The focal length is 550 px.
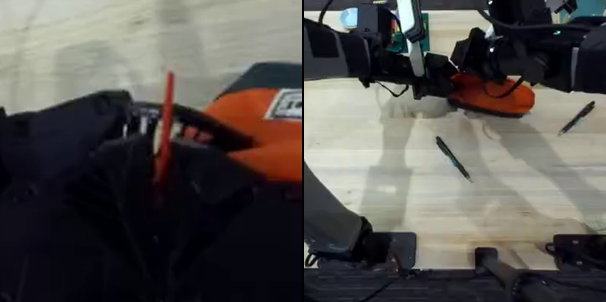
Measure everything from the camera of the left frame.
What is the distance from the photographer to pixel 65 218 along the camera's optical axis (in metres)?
0.138

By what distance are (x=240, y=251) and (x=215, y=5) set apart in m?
0.217

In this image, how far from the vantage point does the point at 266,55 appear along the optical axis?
0.970 ft

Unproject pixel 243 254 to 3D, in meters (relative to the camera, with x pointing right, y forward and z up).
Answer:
(0.020, 0.124, -0.023)

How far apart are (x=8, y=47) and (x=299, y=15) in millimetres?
240

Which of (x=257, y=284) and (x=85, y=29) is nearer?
(x=257, y=284)

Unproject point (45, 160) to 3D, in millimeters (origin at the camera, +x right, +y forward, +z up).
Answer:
(-42, 221, -4)

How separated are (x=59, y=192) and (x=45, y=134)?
0.256 ft

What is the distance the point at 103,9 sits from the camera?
366mm

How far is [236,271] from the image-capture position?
0.395ft

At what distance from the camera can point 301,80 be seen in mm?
262

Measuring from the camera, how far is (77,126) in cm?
21.9

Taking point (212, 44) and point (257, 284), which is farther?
point (212, 44)

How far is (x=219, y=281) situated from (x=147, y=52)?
0.246 metres

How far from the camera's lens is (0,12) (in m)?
0.432

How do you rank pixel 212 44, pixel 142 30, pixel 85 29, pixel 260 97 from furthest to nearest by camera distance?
pixel 85 29 → pixel 142 30 → pixel 212 44 → pixel 260 97

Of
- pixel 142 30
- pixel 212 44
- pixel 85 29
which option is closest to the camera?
pixel 212 44

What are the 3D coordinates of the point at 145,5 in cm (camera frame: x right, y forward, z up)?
(-0.3, 34.3, 9.2)

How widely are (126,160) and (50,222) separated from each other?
34mm

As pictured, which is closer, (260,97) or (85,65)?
(260,97)

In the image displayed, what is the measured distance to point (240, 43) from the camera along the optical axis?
0.305 metres

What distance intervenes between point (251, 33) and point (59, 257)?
209 mm

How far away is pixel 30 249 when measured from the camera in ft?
0.424
